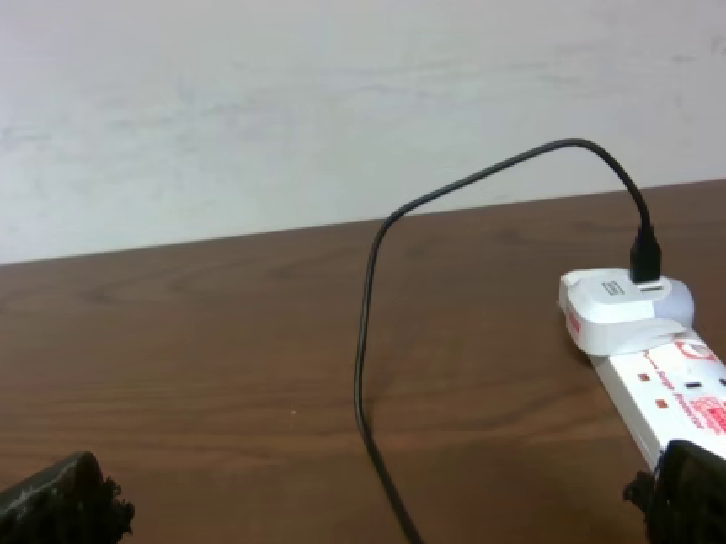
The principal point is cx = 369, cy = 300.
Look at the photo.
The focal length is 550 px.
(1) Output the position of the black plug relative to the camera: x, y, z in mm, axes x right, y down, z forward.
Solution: [169, -26, 333]
